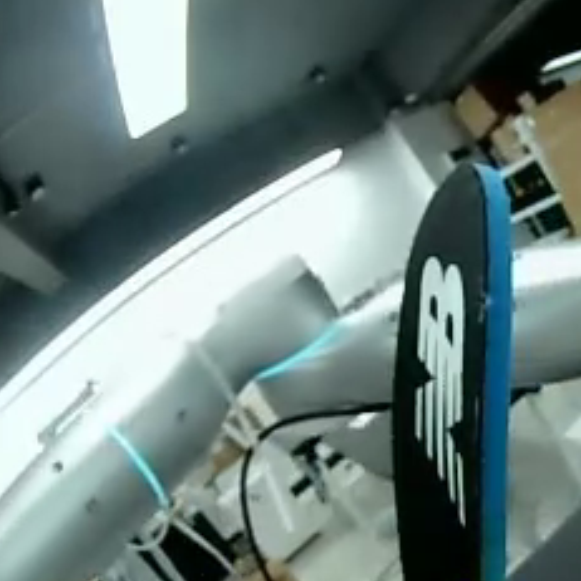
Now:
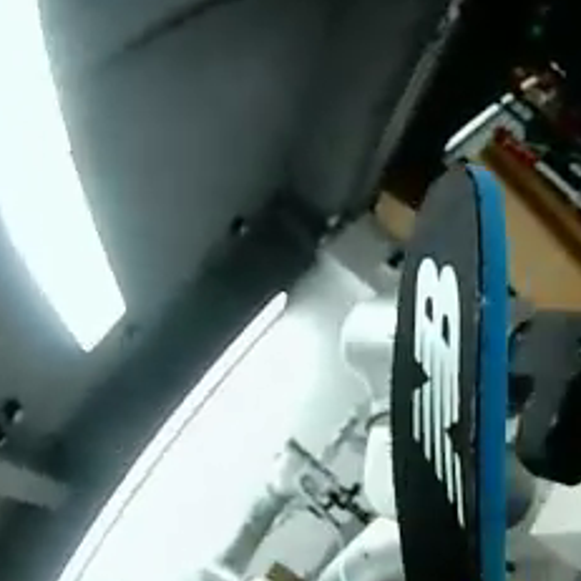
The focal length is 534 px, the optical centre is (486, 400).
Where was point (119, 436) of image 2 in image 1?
[132, 242]
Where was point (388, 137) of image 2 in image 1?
[495, 34]
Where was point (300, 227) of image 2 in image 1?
[375, 94]
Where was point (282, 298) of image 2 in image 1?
[337, 154]
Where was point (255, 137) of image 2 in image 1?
out of view
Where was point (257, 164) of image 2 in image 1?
[357, 19]
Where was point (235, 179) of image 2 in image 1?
[330, 26]
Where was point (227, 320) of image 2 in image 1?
[275, 160]
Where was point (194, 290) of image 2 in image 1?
[253, 121]
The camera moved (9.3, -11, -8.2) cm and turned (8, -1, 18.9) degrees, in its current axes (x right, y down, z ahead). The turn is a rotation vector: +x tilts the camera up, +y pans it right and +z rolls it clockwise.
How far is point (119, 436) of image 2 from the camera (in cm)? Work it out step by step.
Match in image 1: (132, 242)
Lens distortion: too large to triangulate
Depth: about 393.8 cm
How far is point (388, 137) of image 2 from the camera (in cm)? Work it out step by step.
Match in image 1: (495, 34)
Lens distortion: too large to triangulate
Depth: about 425.8 cm
